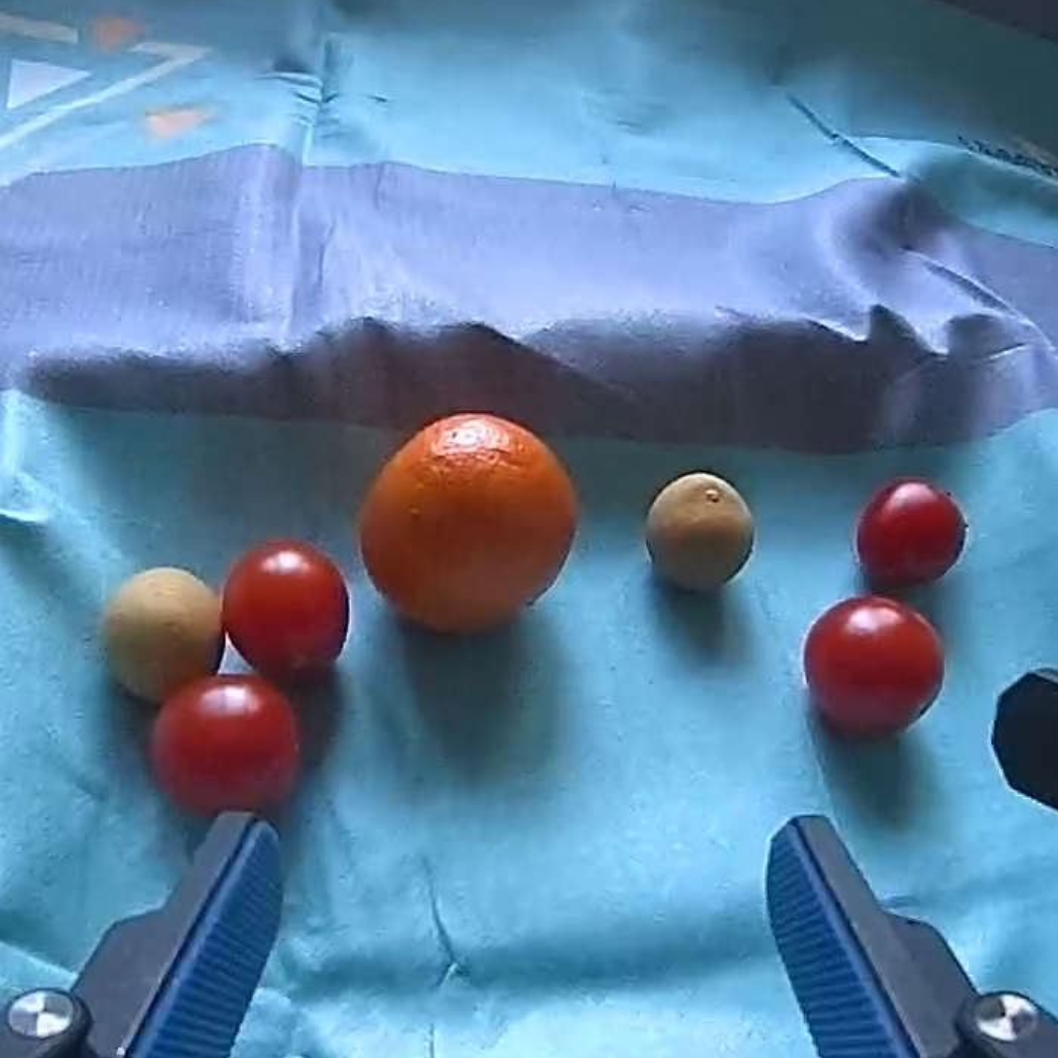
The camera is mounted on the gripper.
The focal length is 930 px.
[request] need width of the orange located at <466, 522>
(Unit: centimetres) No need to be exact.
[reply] about 4 cm
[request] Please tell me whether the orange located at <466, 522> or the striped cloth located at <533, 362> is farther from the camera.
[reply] the striped cloth
